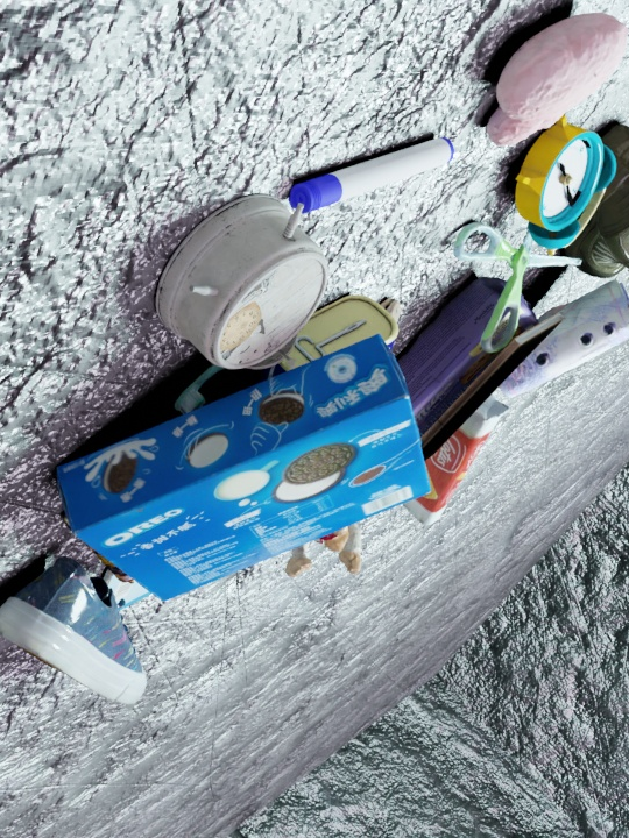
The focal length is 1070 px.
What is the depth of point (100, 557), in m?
0.807
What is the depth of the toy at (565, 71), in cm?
74.4
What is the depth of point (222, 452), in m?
0.745
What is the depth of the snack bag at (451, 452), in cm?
121.5
